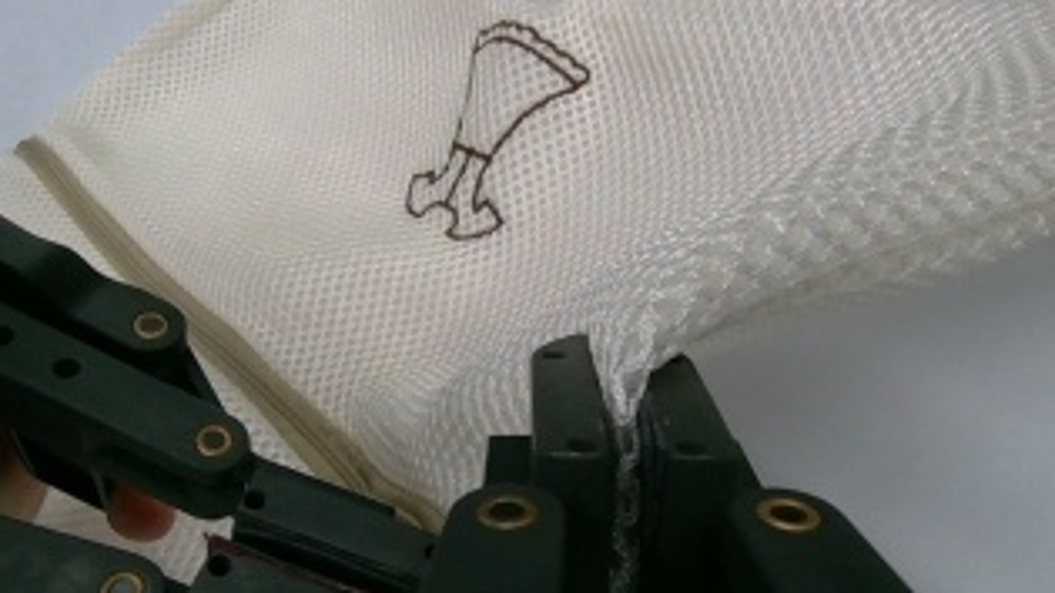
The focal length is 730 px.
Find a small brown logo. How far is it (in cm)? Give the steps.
Location: (494, 122)
Opposite edges: (440, 212), (545, 37)
Size in pixels = √((545 − 440)² + (212 − 37)²) = 204 px
Physical size ≈ 7.3 cm
Distance = focal length × physical size / size in pixels = 730 × 7.3 / 204 = 26.1 cm
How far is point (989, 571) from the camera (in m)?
0.167
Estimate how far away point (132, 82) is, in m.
0.324
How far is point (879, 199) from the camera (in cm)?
12.8
